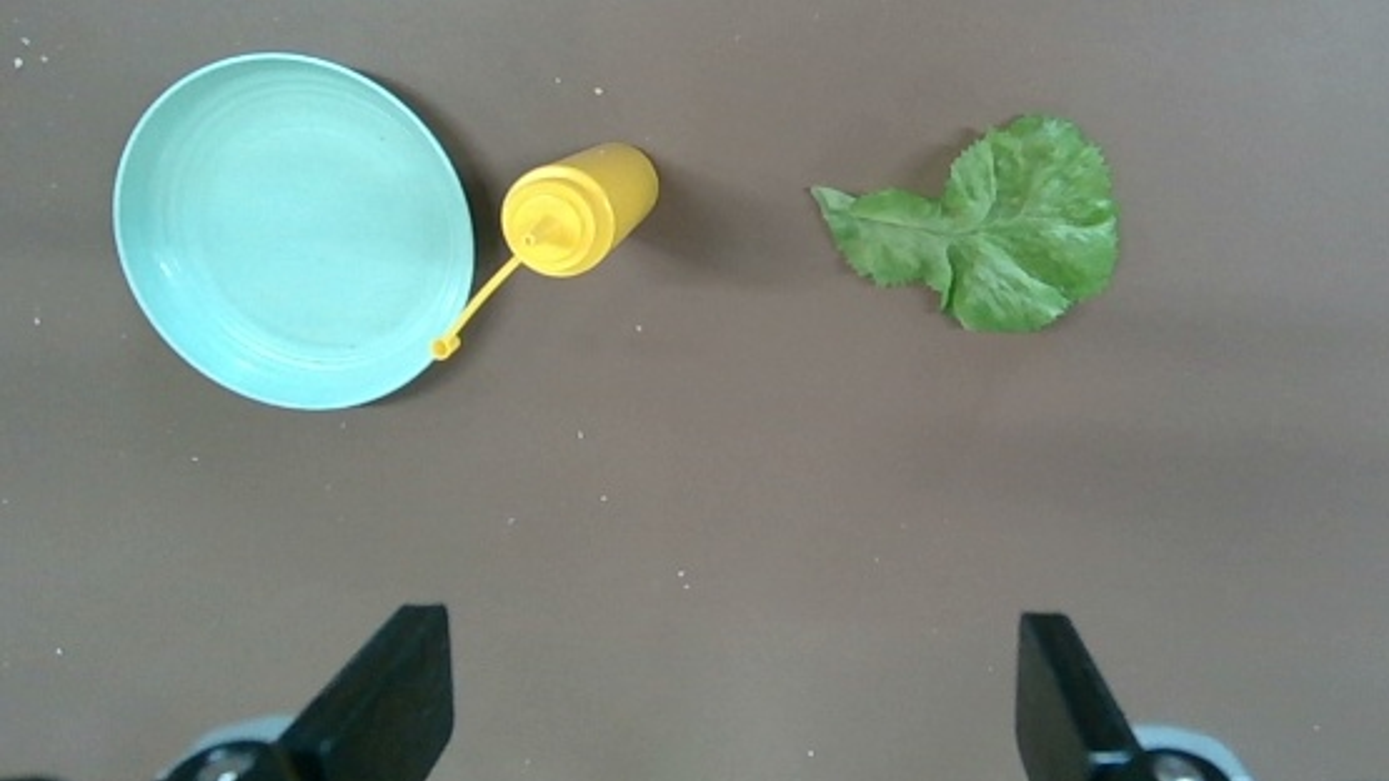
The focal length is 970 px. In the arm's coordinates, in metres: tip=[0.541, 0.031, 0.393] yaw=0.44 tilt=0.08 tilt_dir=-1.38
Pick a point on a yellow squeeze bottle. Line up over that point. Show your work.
Yellow squeeze bottle: at (569, 209)
Spot straight below the gripper: (794, 252)
Offset right in the picture: about -0.088 m
Offset up in the picture: about 0.044 m
Picture right, in the arm's axes = (cos(yaw), sin(yaw)) = (cos(0.44), sin(0.44)) = (0.905, 0.426)
Picture up, in the arm's axes = (-sin(yaw), cos(yaw)) = (-0.426, 0.905)
Move = offset right * picture right + offset up * picture up = -0.088 * (0.905, 0.426) + 0.044 * (-0.426, 0.905) = (-0.098, 0.002) m
Target = tip + move = (0.541, 0.031) + (-0.098, 0.002) = (0.443, 0.033) m
Length of the move = sqrt((-0.098)^2 + 0.002^2) = 0.098 m
Lined up before moving (within 0.02 m)? 0.098 >= 0.02, so no
